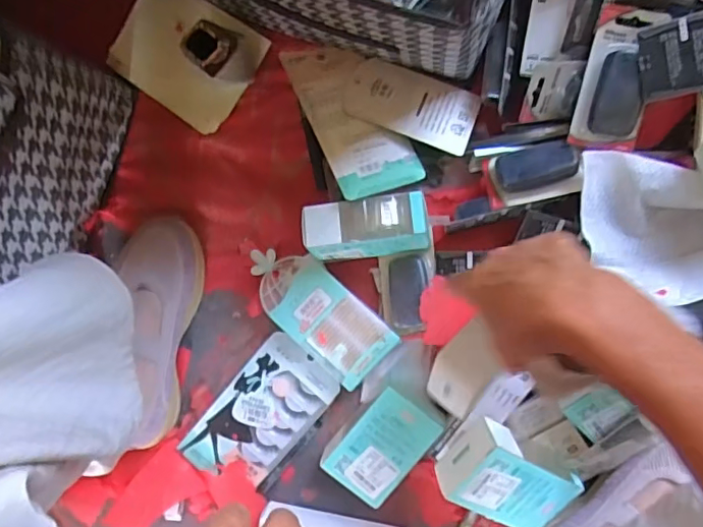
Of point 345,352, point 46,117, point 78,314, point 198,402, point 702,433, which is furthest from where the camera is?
point 198,402

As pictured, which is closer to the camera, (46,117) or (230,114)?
(46,117)

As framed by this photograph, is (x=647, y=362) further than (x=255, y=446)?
No

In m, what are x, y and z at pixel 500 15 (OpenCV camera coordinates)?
(0.127, -0.211, 0.485)

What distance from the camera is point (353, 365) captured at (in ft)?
1.808

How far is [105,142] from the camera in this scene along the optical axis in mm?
575

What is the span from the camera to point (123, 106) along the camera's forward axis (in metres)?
0.585

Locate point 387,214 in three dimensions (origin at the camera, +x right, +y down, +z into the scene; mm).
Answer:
(32, -44, 510)

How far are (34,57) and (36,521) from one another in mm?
346

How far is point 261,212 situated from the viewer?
0.579m

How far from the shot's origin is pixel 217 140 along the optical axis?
585mm

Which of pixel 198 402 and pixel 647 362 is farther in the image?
pixel 198 402

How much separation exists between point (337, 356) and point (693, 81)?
0.376 meters

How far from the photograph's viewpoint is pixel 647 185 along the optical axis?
0.446 meters

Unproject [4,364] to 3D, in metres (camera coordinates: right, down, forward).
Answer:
(-0.218, 0.064, 0.359)

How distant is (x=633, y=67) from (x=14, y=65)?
0.477m

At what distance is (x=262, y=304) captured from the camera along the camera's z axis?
554 mm

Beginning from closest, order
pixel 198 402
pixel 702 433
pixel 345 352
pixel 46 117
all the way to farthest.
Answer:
pixel 702 433 → pixel 46 117 → pixel 345 352 → pixel 198 402

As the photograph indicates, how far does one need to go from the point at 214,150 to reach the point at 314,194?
0.114 meters

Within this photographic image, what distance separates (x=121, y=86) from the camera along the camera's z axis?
57.6cm

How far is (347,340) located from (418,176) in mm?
170

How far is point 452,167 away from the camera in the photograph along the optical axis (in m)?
0.550

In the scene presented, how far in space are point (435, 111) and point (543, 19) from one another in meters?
0.116
